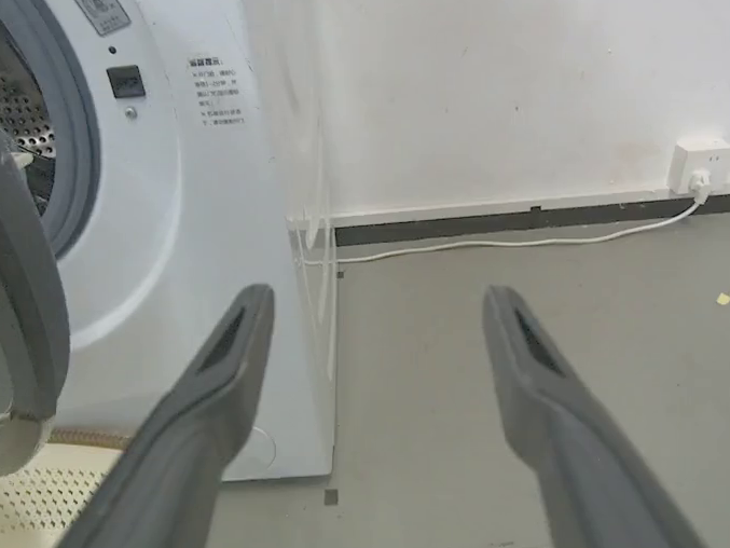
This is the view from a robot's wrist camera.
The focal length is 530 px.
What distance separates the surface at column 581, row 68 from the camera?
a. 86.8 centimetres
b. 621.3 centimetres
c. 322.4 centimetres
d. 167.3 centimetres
a. 86.8 centimetres
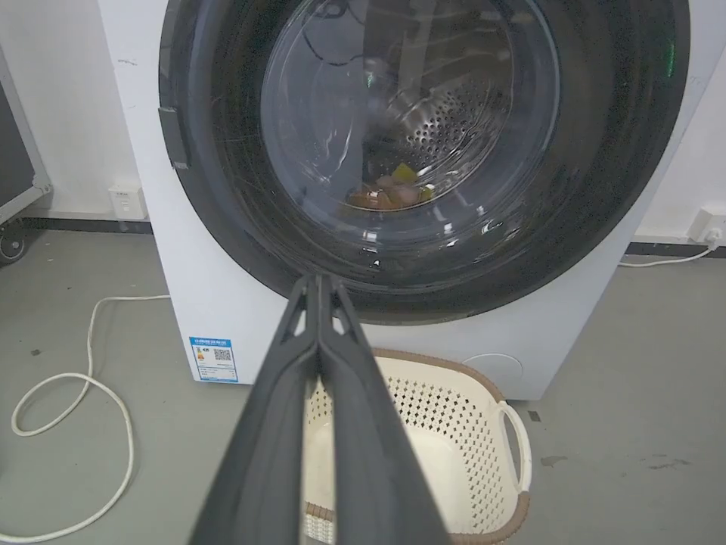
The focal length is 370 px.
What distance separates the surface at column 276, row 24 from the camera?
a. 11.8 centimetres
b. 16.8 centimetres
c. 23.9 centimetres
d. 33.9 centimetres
d. 33.9 centimetres
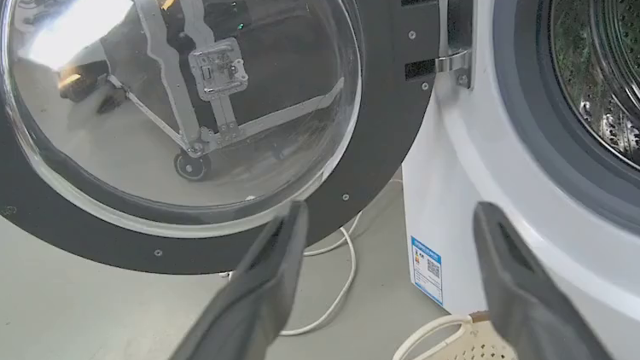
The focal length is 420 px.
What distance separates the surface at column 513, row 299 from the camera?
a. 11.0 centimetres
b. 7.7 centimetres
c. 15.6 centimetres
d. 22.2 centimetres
b. 7.7 centimetres
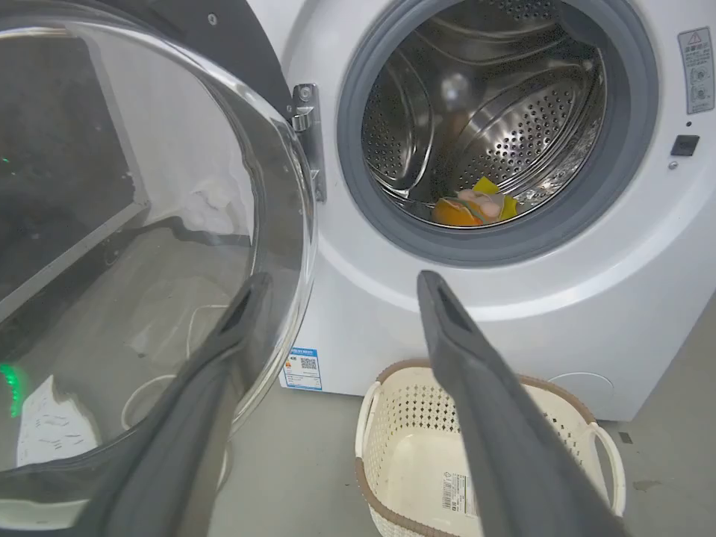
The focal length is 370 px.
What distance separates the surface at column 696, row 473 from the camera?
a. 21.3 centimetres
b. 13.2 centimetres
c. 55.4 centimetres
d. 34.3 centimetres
c. 55.4 centimetres
